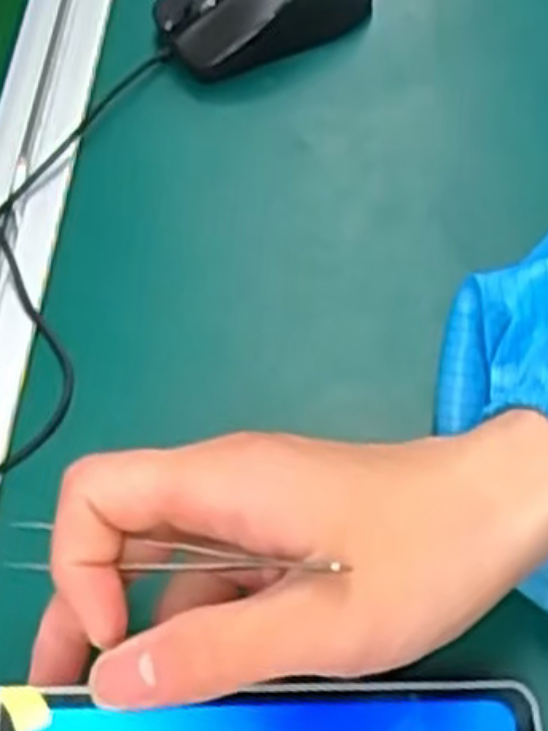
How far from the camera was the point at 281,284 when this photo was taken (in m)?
0.451

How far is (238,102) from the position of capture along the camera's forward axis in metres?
0.500

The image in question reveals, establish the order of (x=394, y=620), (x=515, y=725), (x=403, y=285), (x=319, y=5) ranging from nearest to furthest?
(x=394, y=620), (x=515, y=725), (x=403, y=285), (x=319, y=5)

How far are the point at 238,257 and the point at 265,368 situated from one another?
0.055m

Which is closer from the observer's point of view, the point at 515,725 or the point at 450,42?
the point at 515,725

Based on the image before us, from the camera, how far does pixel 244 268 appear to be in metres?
0.455

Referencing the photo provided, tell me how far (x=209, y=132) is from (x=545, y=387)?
0.221m

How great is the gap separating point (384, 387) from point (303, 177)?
0.112 m

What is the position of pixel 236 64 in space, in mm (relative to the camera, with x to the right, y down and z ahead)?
(-18, -141, 506)

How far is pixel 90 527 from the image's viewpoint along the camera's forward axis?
1.064 ft

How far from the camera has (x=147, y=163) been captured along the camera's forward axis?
19.34 inches

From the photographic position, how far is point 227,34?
0.502 meters

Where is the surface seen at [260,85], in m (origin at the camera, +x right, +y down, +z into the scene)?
(-0.006, -0.131, 0.505)

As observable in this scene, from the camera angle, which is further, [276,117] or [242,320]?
[276,117]

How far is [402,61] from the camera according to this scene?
52.2cm

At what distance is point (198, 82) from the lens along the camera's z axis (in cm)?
50.8

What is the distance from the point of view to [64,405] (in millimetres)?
430

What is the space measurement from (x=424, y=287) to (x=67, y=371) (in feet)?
0.490

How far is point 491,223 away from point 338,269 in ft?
0.267

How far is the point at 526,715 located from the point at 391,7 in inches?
13.52

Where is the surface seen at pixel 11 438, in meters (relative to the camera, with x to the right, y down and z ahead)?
(-0.101, 0.028, 0.430)

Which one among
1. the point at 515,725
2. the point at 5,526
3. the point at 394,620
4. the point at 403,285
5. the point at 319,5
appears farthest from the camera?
the point at 319,5

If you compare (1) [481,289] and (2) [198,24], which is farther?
(2) [198,24]
